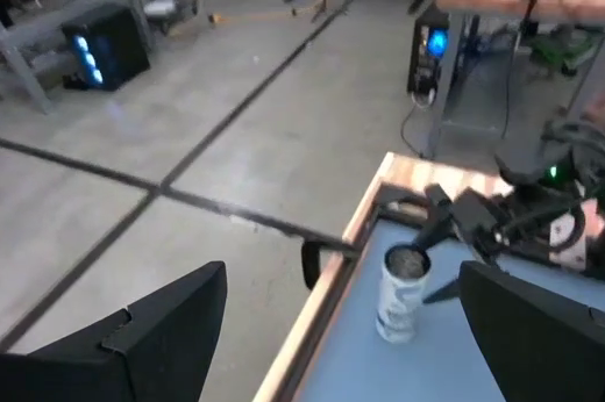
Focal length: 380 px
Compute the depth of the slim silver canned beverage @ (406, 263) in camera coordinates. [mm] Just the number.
442
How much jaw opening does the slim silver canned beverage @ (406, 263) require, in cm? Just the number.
5.0
